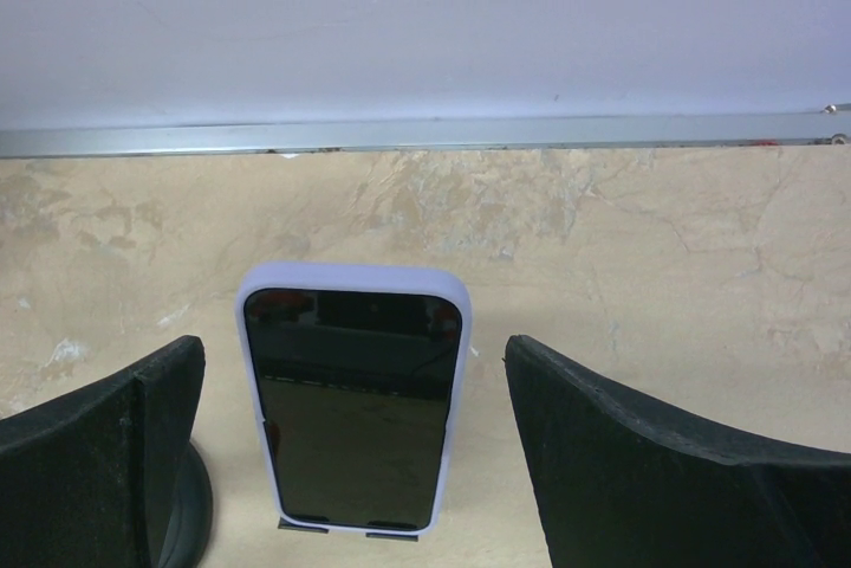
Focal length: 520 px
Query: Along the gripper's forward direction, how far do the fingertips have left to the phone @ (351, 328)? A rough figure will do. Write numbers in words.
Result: eleven millimetres
